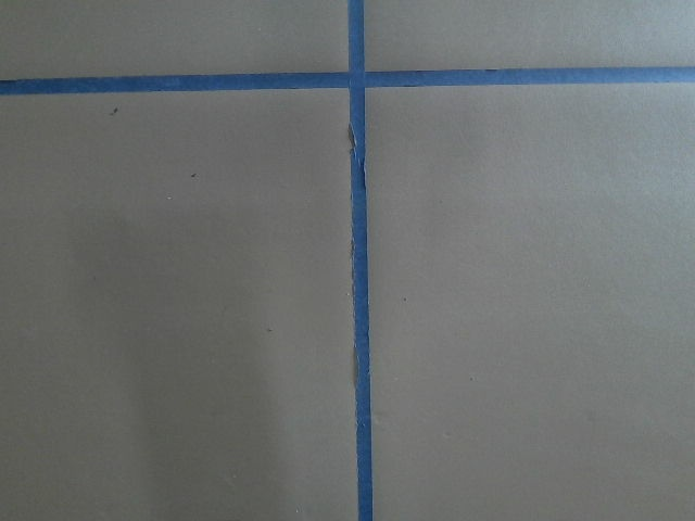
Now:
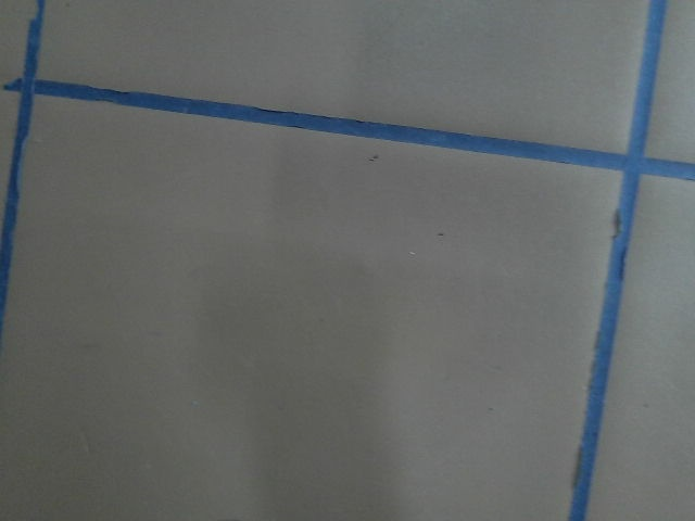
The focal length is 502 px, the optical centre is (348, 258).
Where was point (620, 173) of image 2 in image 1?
[346, 90]
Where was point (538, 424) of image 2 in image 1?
[315, 335]
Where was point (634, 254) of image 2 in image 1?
[371, 164]
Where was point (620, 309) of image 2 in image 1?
[368, 217]
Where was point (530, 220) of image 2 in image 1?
[273, 148]
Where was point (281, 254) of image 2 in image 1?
[44, 219]
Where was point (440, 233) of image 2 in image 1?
[192, 174]
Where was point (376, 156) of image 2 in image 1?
[116, 109]
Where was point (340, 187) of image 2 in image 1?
[88, 144]
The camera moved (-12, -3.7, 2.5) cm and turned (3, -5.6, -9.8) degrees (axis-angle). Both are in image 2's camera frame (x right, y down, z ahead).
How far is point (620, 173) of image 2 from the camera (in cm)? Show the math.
In image 1: (346, 90)
Lens distortion: small
With the camera's turn undone = (346, 90) rotated by (-3, 5.6, 9.8) degrees = (421, 124)
Shift in x = 421 − 620 = -199 px
Pixels from centre = 421 − 348 = 73 px
Depth = (focal length × move right − pixels from centre × move ahead) / shift = (502 × (-12) − 73 × 2.5) / (-199) = (-6024 − 182.5) / (-199) = -6206.5 / (-199) = 31.2 cm
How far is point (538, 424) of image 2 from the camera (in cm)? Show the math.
In image 1: (315, 335)
Lens distortion: small
With the camera's turn undone = (315, 335) rotated by (-3, 5.6, 9.8) degrees = (349, 359)
Shift in x = 349 − 538 = -189 px
Pixels from centre = 349 − 348 = 1 px
Depth = (focal length × move right − pixels from centre × move ahead) / shift = (502 × (-12) − 1 × 2.5) / (-189) = (-6024 − 2.5) / (-189) = -6026.5 / (-189) = 31.9 cm
